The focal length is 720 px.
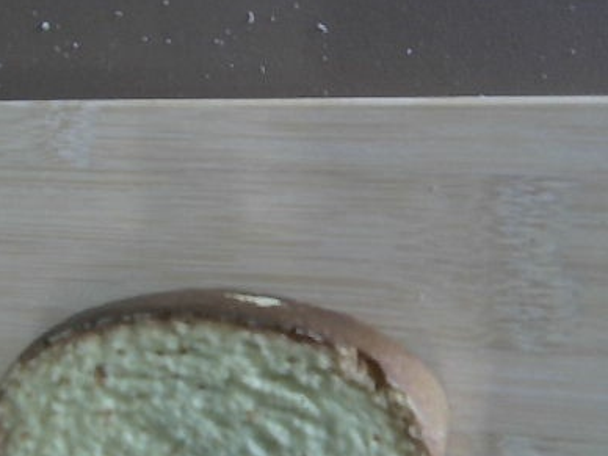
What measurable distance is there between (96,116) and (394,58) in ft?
0.243

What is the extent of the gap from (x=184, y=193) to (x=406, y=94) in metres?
0.059

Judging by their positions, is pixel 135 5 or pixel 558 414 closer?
pixel 558 414

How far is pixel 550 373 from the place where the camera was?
15.7cm

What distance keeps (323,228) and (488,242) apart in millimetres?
37

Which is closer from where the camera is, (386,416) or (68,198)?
(386,416)

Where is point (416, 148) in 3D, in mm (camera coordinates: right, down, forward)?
(25, -18, 160)

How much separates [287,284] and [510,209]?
5.3cm

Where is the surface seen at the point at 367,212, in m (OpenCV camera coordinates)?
(0.014, -0.004, 0.164)

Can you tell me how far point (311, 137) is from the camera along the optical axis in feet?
0.544

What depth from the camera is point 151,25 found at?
0.190 metres

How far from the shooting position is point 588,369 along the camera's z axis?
0.155 meters

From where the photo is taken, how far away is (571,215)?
154mm

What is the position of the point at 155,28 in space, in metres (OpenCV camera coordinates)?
(-0.039, -0.052, 0.190)

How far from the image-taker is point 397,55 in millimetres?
175

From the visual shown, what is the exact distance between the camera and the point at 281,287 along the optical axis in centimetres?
17.1

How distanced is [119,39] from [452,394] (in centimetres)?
12.4

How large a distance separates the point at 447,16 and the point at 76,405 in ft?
0.407

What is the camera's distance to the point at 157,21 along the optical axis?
19.0cm

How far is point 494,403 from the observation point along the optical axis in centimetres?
16.1

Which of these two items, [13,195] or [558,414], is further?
[13,195]
